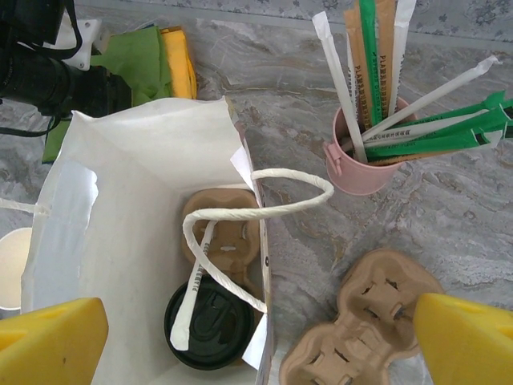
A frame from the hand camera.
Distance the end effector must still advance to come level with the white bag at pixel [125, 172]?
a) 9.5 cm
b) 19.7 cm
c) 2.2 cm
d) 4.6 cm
b) 19.7 cm
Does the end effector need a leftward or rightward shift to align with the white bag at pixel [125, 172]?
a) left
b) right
a) left
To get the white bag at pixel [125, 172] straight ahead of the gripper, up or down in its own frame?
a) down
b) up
a) down
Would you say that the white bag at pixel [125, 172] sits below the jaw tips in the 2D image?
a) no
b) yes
a) no
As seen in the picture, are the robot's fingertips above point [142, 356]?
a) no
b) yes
b) yes
